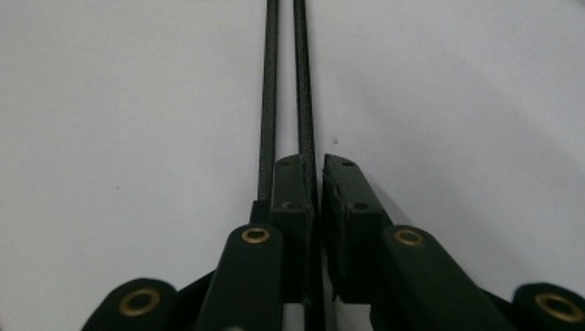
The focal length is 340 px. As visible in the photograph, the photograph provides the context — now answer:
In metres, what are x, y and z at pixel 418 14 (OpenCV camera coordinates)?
(0.048, -0.058, 0.130)

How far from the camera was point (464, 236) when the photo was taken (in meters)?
0.103

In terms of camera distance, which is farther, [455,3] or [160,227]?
[455,3]

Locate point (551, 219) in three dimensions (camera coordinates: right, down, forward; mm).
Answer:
(78, 16, 104)

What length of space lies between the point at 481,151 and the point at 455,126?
0.45 inches

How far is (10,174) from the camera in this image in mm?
116

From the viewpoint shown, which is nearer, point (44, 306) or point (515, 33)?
point (44, 306)

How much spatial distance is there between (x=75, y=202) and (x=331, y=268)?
0.090 meters

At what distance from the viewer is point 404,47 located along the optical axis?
0.411 feet

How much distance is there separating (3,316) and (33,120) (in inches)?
2.66

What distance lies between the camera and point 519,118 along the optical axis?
115 mm

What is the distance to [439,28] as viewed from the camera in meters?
0.127

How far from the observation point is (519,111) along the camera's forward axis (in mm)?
116

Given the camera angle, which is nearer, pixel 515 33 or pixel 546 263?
pixel 546 263

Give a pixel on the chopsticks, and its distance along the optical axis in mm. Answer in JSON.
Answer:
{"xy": [303, 64], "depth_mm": 115}

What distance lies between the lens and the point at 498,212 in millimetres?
105

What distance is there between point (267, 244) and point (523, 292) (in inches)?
1.68

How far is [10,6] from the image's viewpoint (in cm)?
14.0
